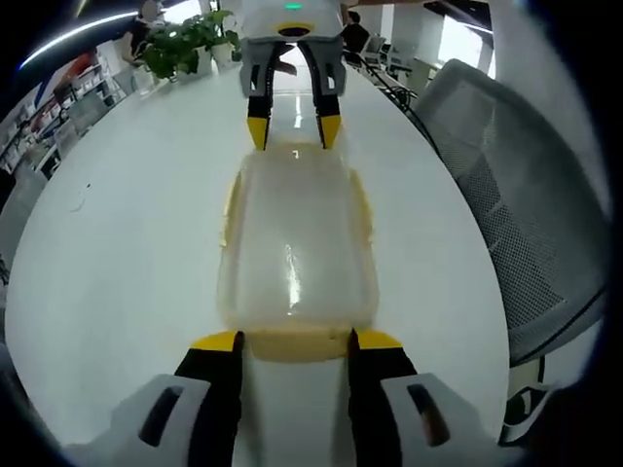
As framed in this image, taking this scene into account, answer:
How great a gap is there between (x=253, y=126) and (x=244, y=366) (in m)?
0.207

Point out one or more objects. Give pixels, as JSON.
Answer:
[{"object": "white round table", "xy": [117, 243]}]

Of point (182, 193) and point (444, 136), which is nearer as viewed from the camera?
point (182, 193)

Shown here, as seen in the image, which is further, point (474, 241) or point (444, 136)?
point (444, 136)

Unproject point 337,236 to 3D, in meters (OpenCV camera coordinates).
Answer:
(0.022, 0.001, 0.152)

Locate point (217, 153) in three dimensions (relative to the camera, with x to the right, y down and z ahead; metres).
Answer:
(-0.112, -0.102, 0.226)

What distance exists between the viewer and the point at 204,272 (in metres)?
0.146

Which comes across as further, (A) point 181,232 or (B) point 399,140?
(B) point 399,140

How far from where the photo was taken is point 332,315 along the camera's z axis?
0.123 meters

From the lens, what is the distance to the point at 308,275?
0.448 ft

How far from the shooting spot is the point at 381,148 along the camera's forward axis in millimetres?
231

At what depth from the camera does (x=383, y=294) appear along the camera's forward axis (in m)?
0.136

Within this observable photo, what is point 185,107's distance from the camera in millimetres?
339

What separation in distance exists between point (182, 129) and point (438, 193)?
0.394 meters

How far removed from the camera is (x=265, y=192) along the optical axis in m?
0.174

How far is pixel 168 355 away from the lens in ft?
0.360

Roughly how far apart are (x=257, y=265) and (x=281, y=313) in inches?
1.50

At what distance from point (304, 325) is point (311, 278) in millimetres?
32
